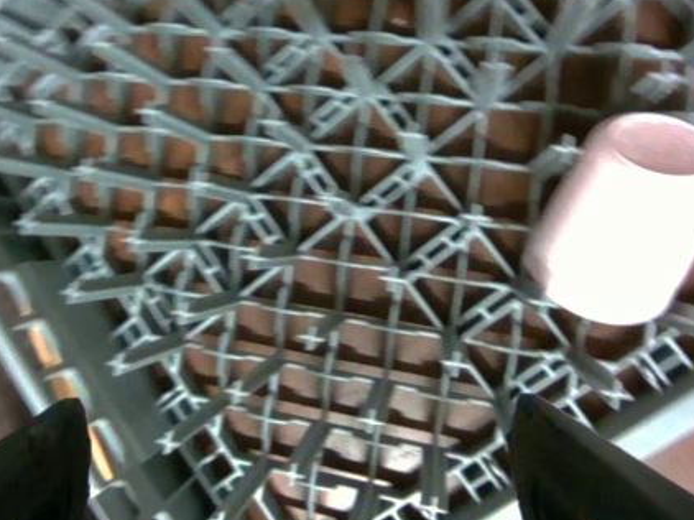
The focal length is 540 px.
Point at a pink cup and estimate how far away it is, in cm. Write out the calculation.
Position in the image: (630, 214)
Endpoints: (578, 315), (683, 120)
Apparent size = sqrt((683 - 578)^2 + (315 - 120)^2) = 221 px
Physical size ≈ 10.2 cm
Depth = focal length * physical size / apparent size = 540 * 10.2 / 221 = 24.9 cm
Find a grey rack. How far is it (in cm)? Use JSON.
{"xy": [275, 249], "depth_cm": 36.7}
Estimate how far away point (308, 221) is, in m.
0.367
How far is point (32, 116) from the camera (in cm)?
41.1
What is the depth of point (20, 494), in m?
0.071
